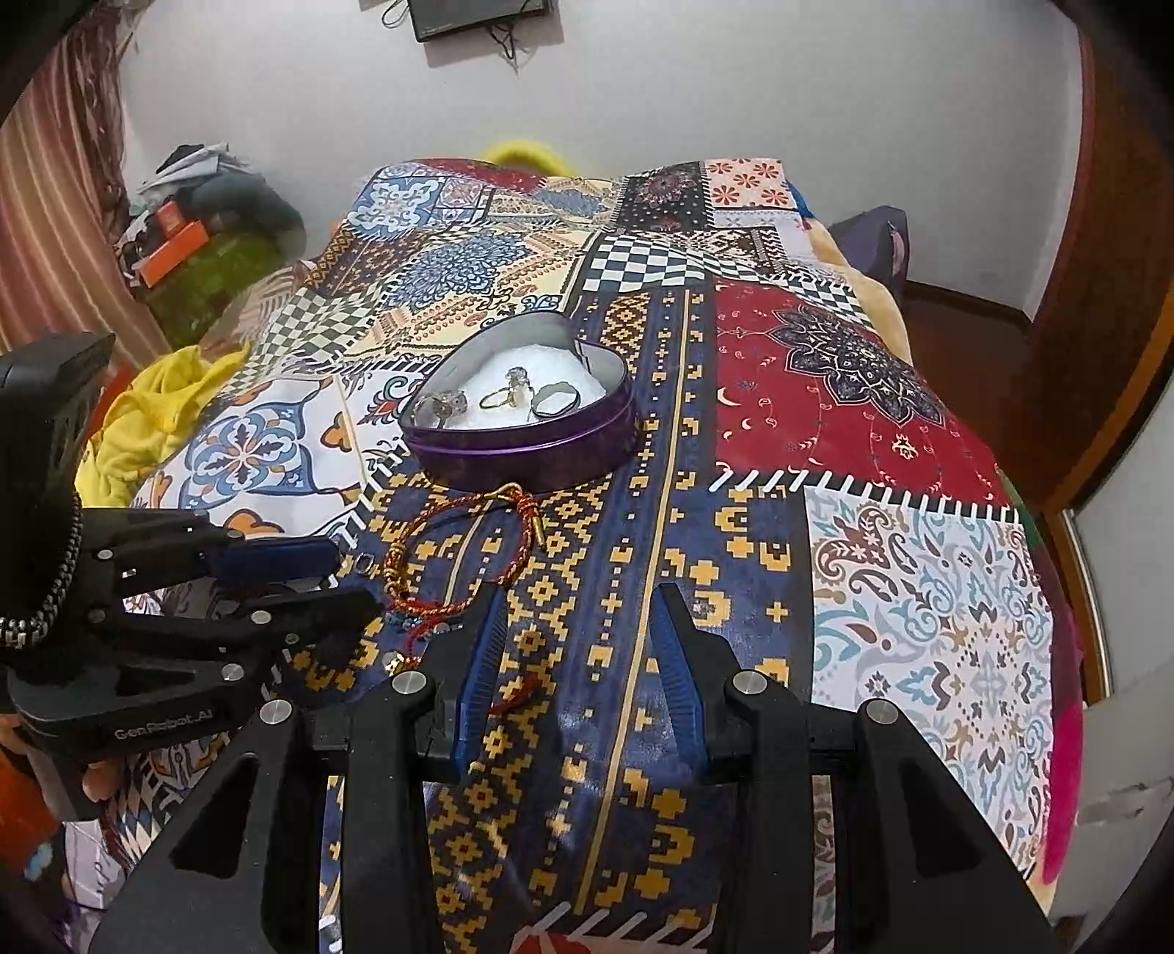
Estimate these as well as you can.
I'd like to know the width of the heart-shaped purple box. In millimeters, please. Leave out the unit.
97

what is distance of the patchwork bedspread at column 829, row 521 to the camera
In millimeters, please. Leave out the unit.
143

